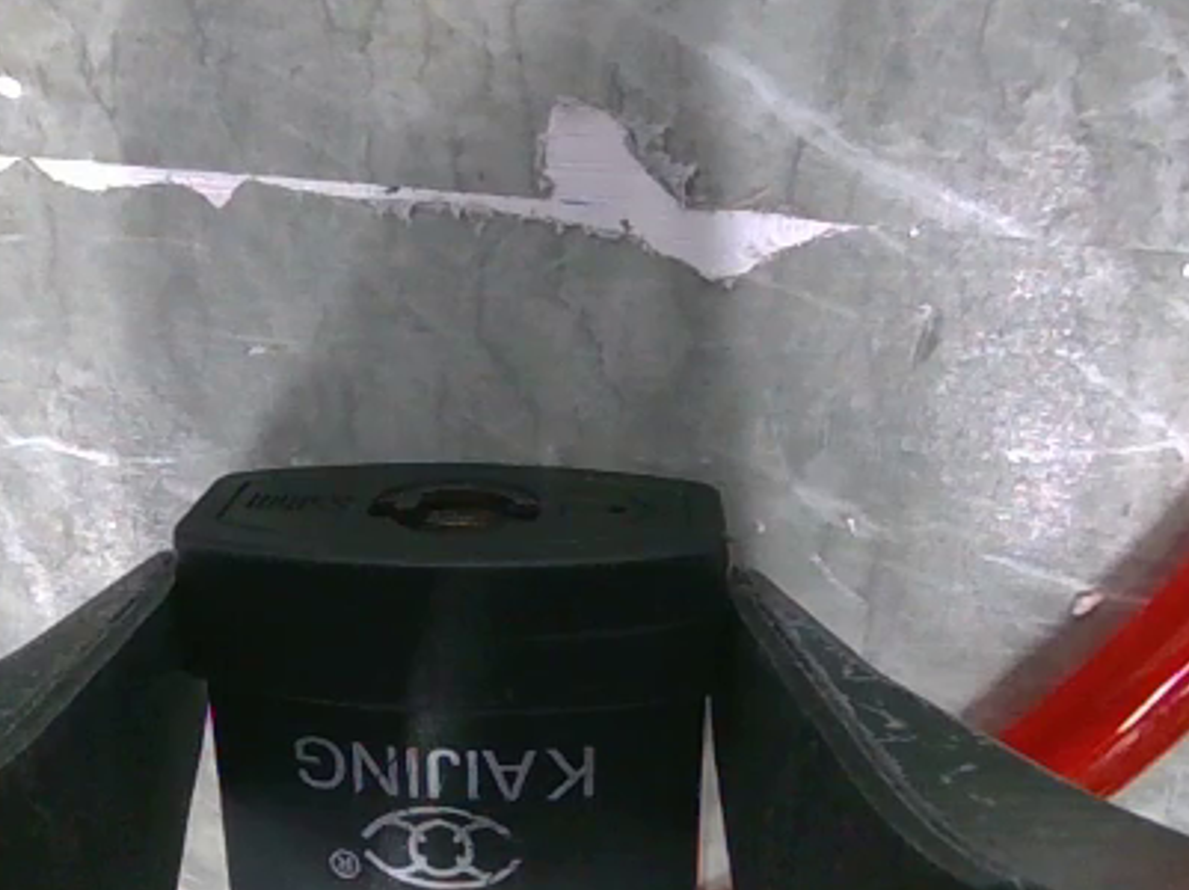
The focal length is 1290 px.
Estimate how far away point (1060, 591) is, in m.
0.149
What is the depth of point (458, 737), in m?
0.128
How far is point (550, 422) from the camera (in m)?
0.148
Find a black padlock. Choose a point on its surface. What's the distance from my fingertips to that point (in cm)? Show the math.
Where the fingertips would meet: at (469, 592), depth ≈ 14.9 cm
Black padlock: at (449, 701), depth ≈ 12.7 cm
Forward = object depth − fingertip depth = 12.7 − 14.9 = -2.2 cm
Right of the fingertips ≈ -0.1 cm
Down from the fingertips ≈ 0.8 cm
Straight-line distance = √(forward² + right² + down²) = √((-2.2)² + (-0.1)² + 0.8²) = 2.3 cm
